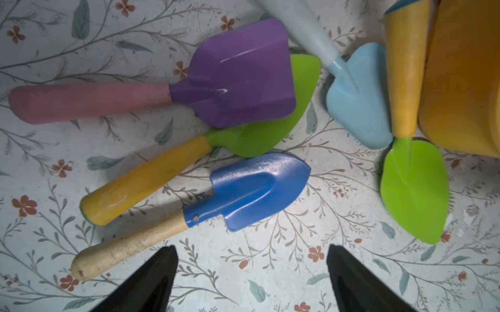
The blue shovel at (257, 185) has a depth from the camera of sixteen centimetres.
